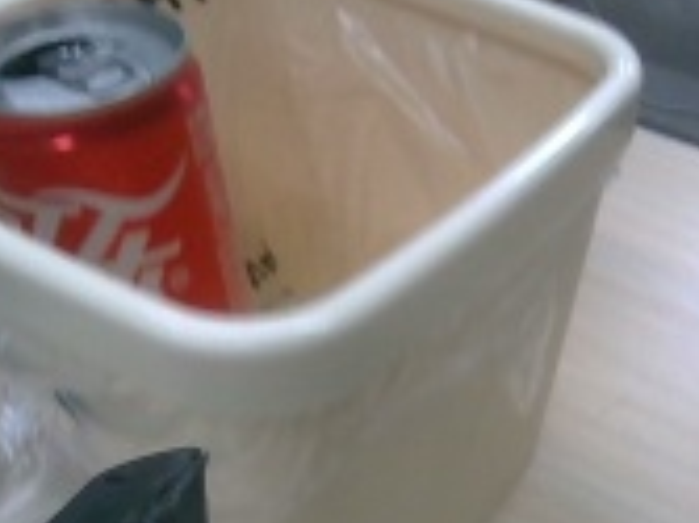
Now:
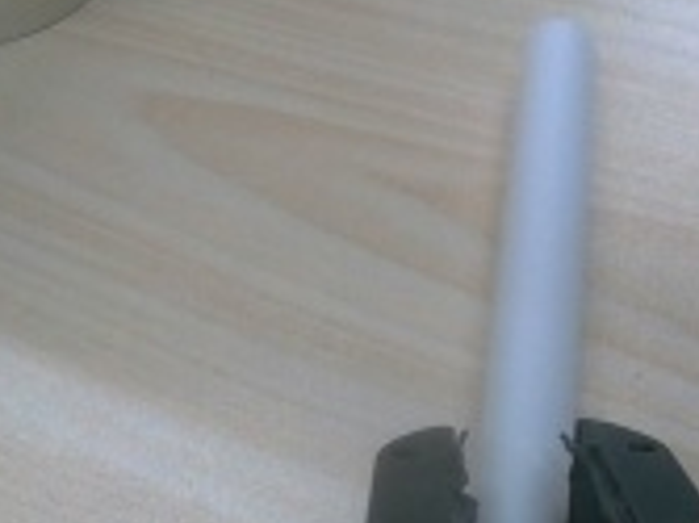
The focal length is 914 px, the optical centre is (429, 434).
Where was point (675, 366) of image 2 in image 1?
out of view
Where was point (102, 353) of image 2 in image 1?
out of view
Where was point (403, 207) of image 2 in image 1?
out of view
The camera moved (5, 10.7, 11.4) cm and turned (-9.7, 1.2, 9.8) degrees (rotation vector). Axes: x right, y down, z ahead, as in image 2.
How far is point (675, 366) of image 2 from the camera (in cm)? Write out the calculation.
Same point in image 1: out of view, so can't triangulate
Depth by eye ≈ 12.8 cm
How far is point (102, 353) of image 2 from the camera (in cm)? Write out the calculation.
Same point in image 1: out of view, so can't triangulate
Depth by eye ≈ 13.4 cm
